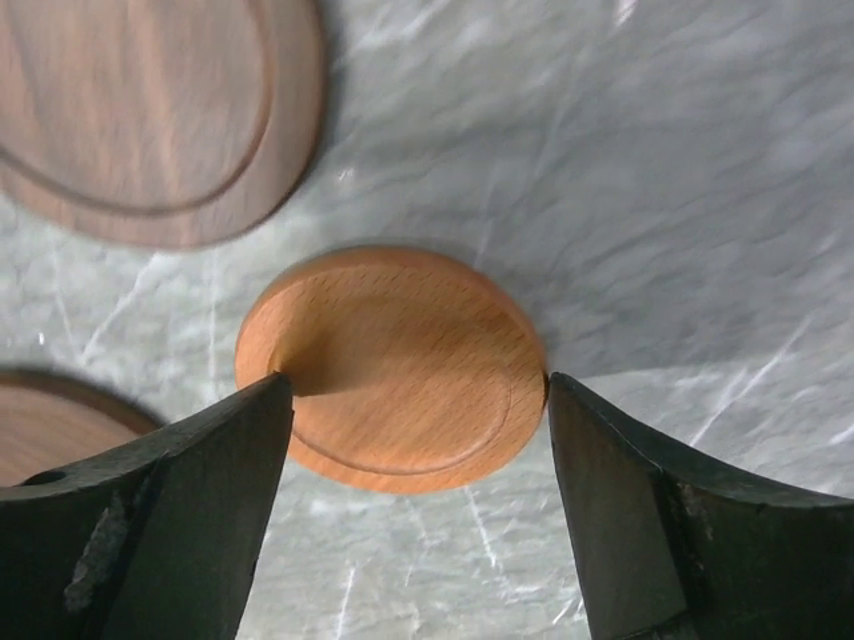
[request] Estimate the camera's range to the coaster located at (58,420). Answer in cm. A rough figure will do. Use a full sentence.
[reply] The range from the camera to the coaster located at (58,420) is 16 cm.
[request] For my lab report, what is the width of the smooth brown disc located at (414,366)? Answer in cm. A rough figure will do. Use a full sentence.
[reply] Measured across, the smooth brown disc located at (414,366) comes to 9 cm.
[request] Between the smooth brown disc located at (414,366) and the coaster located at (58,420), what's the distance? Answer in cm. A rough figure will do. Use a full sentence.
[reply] The distance of the smooth brown disc located at (414,366) from the coaster located at (58,420) is about 12 cm.
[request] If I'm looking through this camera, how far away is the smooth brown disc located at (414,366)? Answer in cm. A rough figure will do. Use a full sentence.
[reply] The smooth brown disc located at (414,366) lies at roughly 15 cm from the camera.
